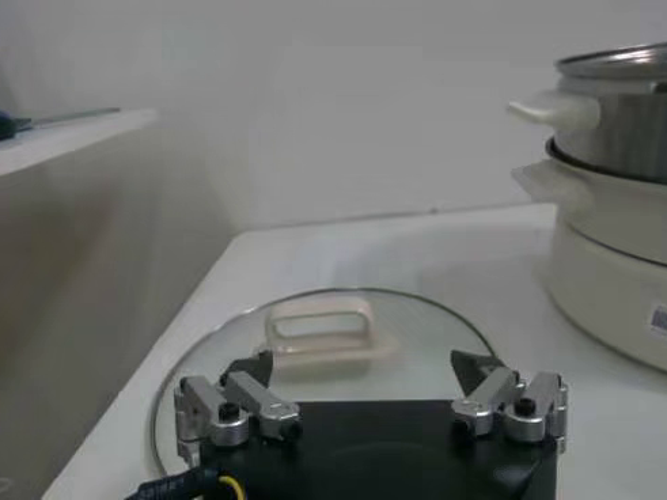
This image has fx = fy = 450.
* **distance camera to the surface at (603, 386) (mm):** 324
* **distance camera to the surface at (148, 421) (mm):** 351
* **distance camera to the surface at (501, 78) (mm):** 630
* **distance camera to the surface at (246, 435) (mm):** 149
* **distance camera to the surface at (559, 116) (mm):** 322
